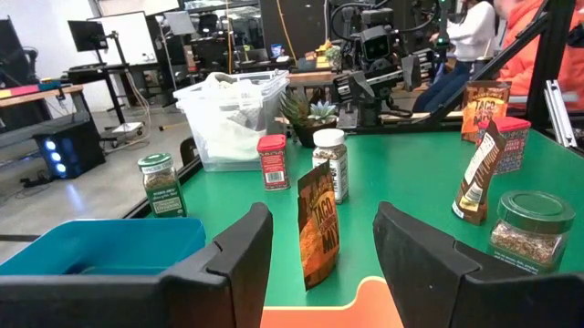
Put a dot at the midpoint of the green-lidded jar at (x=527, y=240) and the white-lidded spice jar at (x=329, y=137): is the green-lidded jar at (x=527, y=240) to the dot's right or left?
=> right
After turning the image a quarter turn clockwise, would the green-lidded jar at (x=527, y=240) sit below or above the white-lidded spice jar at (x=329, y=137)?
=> below
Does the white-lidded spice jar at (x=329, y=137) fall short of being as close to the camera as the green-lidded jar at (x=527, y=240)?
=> yes
